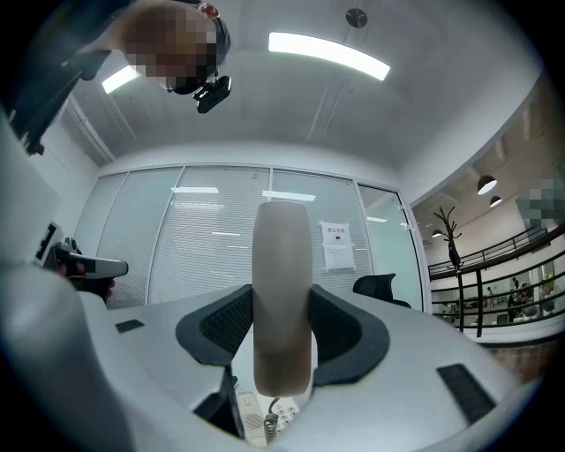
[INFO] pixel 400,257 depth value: 1.30 meters
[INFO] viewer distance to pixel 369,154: 1.92 meters
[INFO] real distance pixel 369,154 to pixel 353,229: 1.59 meters
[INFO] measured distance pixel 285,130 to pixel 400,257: 2.38 meters
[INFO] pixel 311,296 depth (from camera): 0.09 meters
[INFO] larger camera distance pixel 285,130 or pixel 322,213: Pixel 285,130
